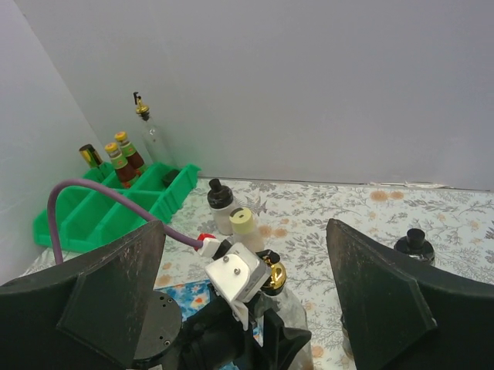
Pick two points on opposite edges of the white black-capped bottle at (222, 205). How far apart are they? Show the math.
Real size ≈ 6.0 cm
Edges: (210, 210), (235, 202)
Apparent size = sqrt((235 - 210)^2 + (210 - 202)^2) = 26 px
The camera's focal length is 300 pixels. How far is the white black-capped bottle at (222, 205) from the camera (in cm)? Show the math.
Depth = focal length * real size / apparent size = 300 * 6.0 / 26 = 69.2 cm
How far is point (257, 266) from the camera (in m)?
0.274
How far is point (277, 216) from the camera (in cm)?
74.8
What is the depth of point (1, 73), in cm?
75.2
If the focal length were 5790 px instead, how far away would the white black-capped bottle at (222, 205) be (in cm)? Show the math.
Depth = focal length * real size / apparent size = 5790 * 6.0 / 26 = 1336.2 cm
